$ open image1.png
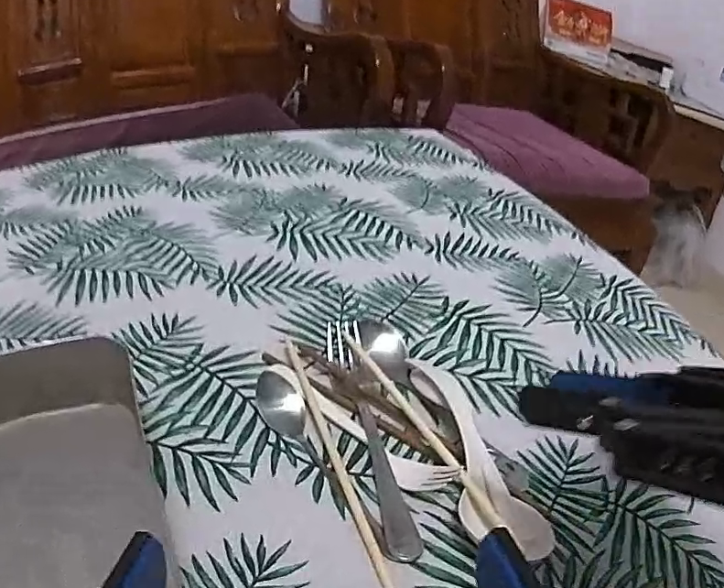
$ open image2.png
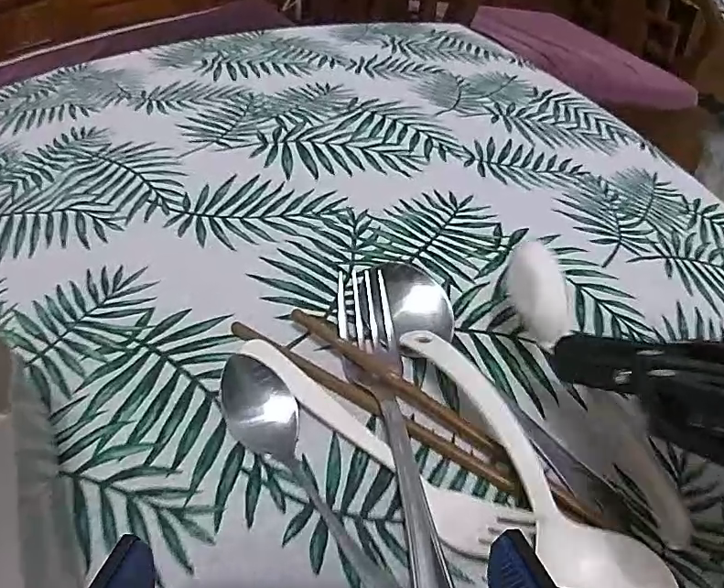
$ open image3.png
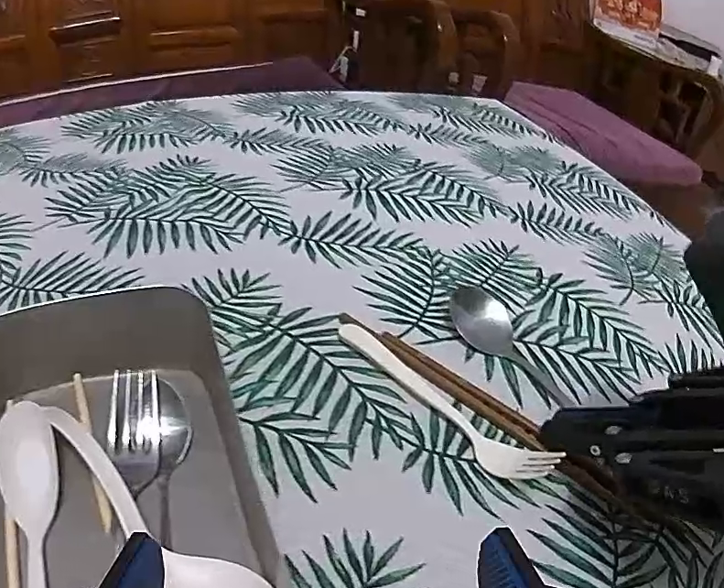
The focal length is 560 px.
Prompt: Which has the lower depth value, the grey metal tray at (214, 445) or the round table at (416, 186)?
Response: grey metal tray

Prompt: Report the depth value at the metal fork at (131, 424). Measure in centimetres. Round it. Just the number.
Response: 26

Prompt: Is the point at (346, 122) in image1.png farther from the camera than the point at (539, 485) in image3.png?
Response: Yep.

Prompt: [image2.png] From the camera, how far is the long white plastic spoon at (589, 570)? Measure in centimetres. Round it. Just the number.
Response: 17

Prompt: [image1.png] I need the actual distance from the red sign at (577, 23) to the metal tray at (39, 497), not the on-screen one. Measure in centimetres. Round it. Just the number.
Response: 195

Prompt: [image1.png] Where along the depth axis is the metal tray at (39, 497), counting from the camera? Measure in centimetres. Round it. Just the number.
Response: 26

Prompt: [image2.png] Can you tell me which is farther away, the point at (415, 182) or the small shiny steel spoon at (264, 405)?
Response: point at (415, 182)

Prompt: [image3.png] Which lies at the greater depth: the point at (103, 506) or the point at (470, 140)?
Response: point at (470, 140)

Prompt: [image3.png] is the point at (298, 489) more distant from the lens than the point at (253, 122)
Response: Nope.

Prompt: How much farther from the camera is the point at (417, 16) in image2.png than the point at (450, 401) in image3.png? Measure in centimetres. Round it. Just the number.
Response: 58

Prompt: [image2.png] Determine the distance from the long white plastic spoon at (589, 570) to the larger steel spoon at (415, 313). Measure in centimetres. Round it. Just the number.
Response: 14

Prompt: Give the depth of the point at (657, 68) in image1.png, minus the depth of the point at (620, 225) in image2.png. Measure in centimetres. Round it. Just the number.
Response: 134

